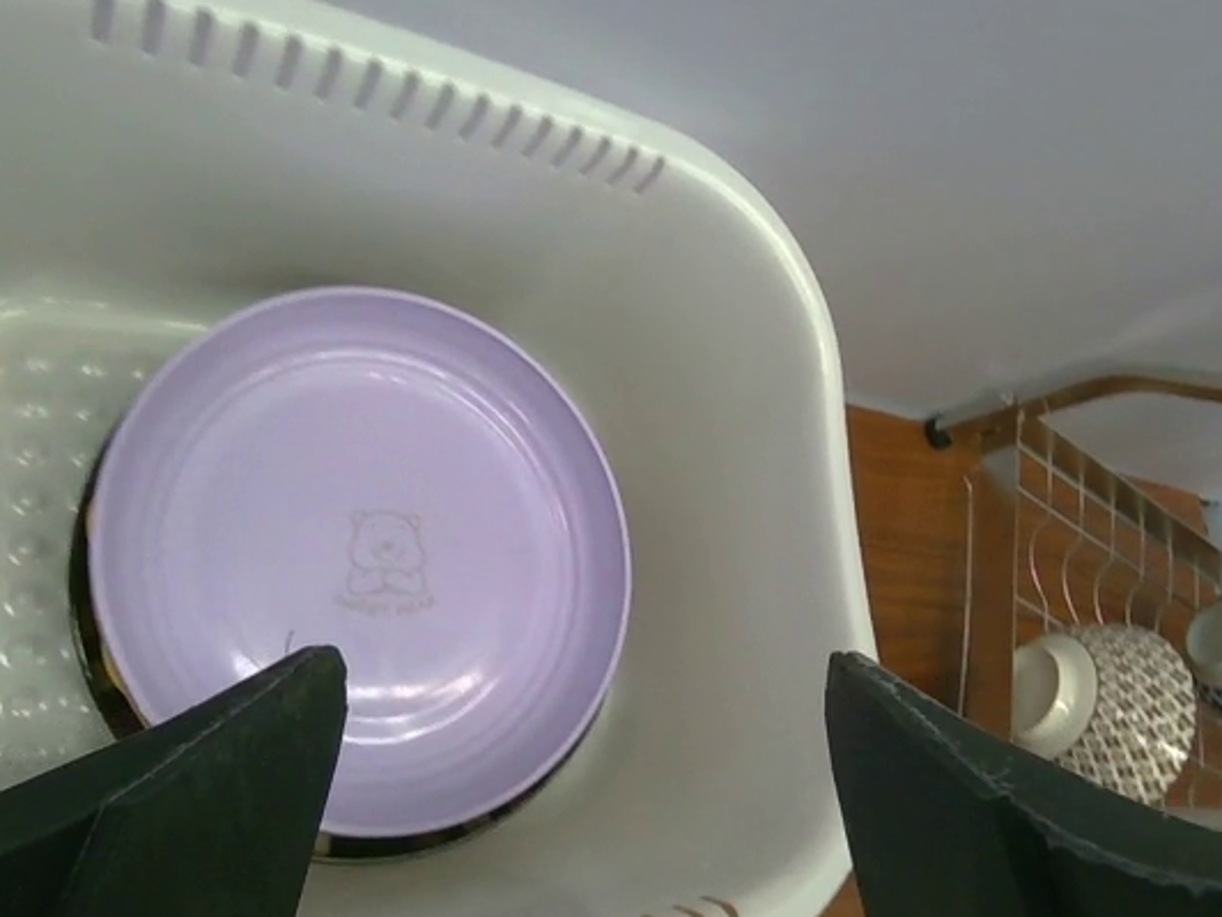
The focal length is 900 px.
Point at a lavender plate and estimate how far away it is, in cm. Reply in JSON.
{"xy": [354, 474], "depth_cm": 33.9}
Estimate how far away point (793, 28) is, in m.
0.285
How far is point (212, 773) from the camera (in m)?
0.099
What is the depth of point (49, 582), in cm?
31.7
